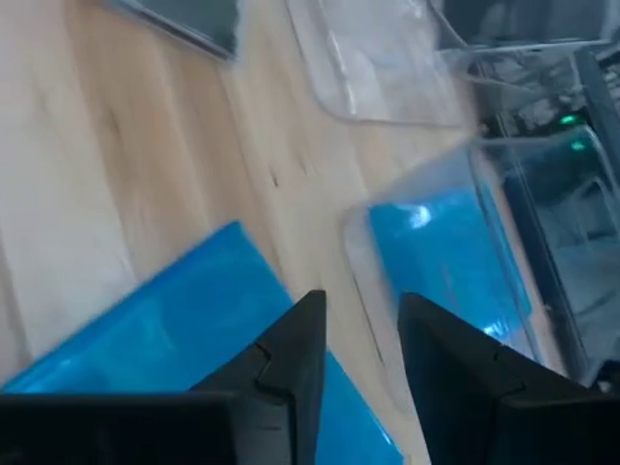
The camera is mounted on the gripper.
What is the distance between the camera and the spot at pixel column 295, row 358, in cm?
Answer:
About 7.0 cm.
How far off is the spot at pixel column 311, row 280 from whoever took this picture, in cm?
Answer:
About 25.3 cm.
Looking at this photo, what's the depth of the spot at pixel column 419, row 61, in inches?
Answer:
About 16.5 in.
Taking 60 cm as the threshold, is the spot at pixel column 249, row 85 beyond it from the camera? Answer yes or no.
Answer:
No.
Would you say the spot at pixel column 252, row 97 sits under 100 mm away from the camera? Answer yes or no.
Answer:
No.
